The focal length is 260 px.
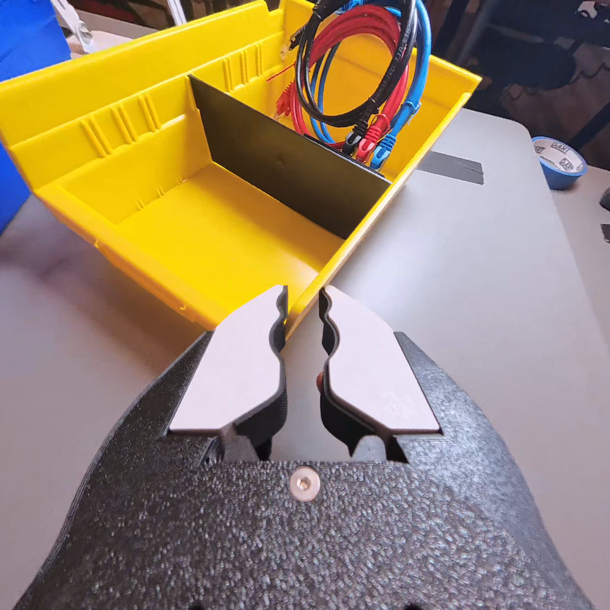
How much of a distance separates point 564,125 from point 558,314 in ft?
9.01

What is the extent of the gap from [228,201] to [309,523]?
0.874 feet

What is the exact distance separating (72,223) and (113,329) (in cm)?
7.7

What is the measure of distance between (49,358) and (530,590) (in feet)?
0.83

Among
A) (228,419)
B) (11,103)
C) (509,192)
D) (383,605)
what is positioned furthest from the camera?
(509,192)

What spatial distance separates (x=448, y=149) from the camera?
1.159ft

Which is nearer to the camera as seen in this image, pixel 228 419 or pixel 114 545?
pixel 114 545

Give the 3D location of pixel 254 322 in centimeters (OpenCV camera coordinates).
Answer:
(-2.0, 0.7, 9.9)

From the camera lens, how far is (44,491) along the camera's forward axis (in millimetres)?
147

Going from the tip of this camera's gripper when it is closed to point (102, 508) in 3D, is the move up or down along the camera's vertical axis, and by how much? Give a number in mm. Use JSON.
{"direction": "down", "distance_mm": 48}

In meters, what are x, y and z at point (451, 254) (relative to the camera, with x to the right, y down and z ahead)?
(0.152, -0.052, 0.266)

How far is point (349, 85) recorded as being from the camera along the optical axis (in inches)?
10.66

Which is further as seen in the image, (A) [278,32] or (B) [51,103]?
(A) [278,32]

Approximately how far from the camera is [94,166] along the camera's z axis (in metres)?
0.19

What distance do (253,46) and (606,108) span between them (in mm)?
2268

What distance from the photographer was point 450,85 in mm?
229

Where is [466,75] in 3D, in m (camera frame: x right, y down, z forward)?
(0.139, -0.197, 0.220)

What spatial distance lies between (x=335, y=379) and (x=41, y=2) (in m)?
0.39

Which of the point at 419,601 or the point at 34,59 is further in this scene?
the point at 34,59

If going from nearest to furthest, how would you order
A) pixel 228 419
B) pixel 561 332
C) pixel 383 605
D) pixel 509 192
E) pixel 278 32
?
pixel 383 605 < pixel 228 419 < pixel 561 332 < pixel 278 32 < pixel 509 192

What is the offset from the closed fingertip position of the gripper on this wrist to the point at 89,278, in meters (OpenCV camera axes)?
(-0.175, -0.013, 0.063)

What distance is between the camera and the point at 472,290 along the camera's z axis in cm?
24.8

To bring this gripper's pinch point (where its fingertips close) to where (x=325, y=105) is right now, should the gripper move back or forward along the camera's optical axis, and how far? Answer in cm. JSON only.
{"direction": "forward", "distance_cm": 15.3}

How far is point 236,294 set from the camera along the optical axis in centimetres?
21.4

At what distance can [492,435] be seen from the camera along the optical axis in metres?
0.06

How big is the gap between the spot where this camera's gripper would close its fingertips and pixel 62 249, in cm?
22.0

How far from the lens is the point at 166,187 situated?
0.820 ft
